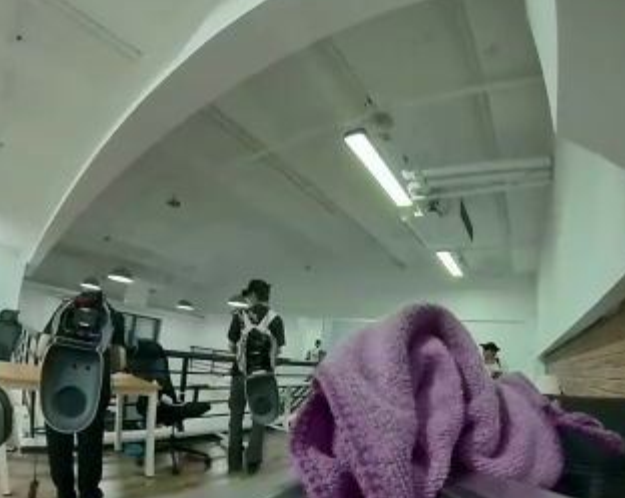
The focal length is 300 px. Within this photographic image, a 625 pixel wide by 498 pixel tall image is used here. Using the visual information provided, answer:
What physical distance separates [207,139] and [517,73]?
9.759 feet

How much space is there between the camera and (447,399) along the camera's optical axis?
3.40 inches

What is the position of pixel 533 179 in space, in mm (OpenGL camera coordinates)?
(1859, 714, -2248)

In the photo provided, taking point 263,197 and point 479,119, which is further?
point 263,197

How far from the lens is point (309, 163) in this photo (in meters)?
3.61

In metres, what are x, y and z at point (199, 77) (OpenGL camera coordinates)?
(-0.486, 0.723, -1.269)

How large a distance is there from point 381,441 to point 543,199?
3.53m

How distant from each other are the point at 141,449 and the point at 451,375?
137.33 inches

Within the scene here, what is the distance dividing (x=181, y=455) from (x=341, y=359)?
349.0 centimetres

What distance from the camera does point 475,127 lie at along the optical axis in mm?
2419

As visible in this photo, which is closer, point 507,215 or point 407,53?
point 407,53

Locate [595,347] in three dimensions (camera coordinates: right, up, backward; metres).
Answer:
(1.545, -0.468, -1.151)

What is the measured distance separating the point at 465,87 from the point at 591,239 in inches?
64.89

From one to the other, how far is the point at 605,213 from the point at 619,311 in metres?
0.49

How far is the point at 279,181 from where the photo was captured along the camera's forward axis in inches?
154.66

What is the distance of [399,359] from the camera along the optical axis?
0.10 metres

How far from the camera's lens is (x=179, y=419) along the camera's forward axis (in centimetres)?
261.6

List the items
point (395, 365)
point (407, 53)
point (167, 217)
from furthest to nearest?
point (167, 217) → point (407, 53) → point (395, 365)

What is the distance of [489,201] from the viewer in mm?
3095

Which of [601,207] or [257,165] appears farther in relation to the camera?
[257,165]

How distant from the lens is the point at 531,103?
191.6cm

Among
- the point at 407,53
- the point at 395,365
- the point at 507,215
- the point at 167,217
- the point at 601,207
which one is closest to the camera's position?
the point at 395,365

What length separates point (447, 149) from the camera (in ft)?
9.13
